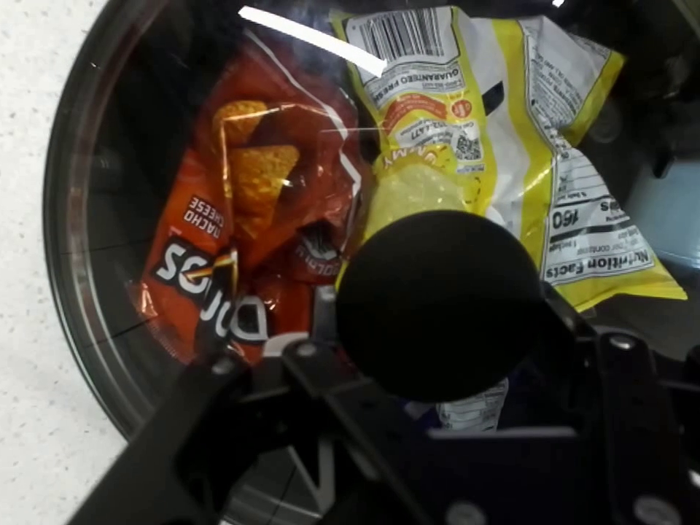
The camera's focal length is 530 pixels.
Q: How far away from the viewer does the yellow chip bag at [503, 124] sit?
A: about 0.19 metres
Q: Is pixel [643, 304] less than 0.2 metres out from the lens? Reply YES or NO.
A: NO
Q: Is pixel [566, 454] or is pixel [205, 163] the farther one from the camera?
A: pixel [205, 163]
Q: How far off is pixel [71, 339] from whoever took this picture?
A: about 0.21 metres
